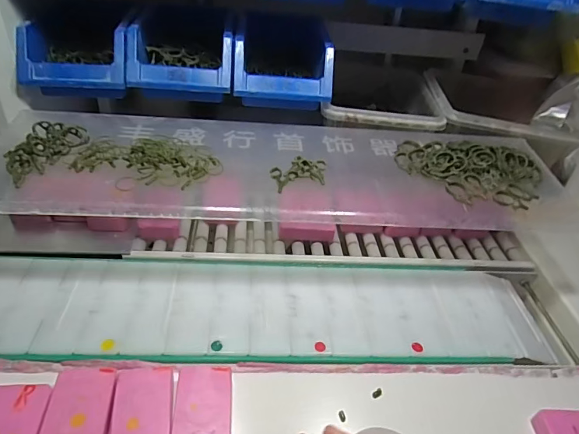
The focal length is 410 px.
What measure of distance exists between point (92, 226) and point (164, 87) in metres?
0.19

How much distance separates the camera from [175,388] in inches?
13.04

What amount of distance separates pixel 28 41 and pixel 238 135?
0.905 feet

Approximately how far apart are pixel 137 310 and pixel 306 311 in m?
0.16

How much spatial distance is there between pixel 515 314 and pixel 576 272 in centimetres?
14.9

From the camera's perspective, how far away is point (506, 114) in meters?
0.69

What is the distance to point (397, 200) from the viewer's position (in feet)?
1.40

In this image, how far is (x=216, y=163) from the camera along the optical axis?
434 millimetres

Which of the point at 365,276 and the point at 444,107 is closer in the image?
the point at 365,276

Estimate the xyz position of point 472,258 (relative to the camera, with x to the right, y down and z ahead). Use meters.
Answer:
(0.232, 0.052, 0.526)

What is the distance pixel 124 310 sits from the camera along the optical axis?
39.1cm

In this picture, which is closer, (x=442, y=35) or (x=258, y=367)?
(x=258, y=367)

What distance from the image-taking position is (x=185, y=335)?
0.38 meters

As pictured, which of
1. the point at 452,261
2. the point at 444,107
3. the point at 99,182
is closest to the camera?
the point at 99,182

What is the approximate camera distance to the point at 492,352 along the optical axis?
401 millimetres

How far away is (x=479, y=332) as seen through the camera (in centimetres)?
41.6

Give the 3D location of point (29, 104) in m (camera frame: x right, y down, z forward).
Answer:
(-0.330, -0.142, 0.524)

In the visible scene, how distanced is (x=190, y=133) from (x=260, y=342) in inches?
9.79

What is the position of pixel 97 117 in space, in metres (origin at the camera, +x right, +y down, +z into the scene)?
(-0.227, -0.117, 0.488)

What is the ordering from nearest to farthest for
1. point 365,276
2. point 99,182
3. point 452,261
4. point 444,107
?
point 99,182, point 365,276, point 452,261, point 444,107

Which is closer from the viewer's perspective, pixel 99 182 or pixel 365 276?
pixel 99 182

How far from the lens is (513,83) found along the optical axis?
26.24 inches

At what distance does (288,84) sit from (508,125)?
0.30 m
